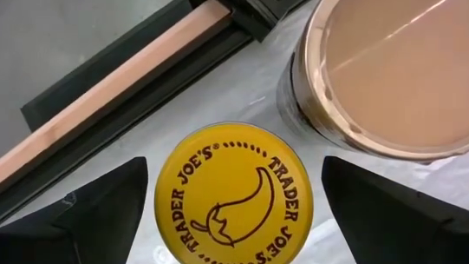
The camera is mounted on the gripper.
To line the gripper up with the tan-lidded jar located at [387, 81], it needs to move 0.038 m to the right.
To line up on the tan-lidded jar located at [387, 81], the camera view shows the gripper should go up.
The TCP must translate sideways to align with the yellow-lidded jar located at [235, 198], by 0.004 m to the left.
